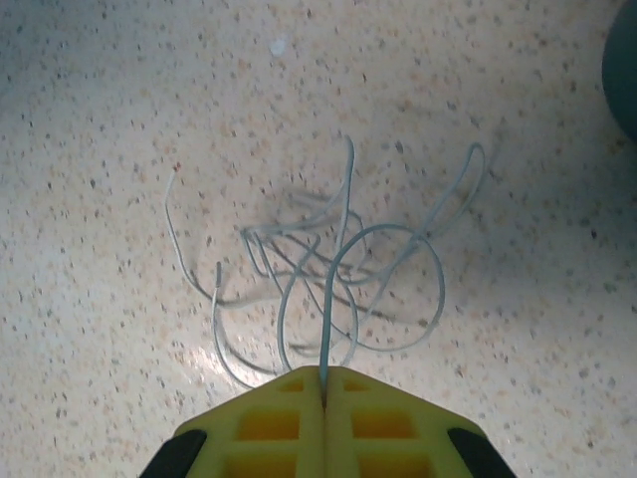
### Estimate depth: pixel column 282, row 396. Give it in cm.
7.5cm

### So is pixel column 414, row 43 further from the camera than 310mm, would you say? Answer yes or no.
No

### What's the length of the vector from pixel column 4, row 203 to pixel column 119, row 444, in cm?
14.5cm

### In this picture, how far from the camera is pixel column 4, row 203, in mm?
213mm

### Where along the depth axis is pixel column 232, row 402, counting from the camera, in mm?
73mm

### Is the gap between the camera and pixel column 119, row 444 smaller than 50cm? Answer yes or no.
Yes

